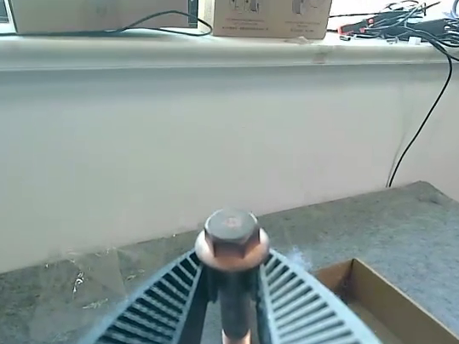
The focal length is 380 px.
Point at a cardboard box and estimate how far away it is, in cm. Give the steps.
Position in the image: (271, 11)
Opposite edges: (198, 12), (329, 12)
Size in pixels = 329 - 198 = 131 px
Actual size ≈ 18.2 cm
Depth = focal length * actual size / size in pixels = 380 * 18.2 / 131 = 52.8 cm
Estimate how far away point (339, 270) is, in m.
0.440
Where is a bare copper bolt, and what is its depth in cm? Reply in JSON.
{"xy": [232, 244], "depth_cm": 10.2}
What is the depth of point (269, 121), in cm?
55.8
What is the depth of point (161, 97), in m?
0.471
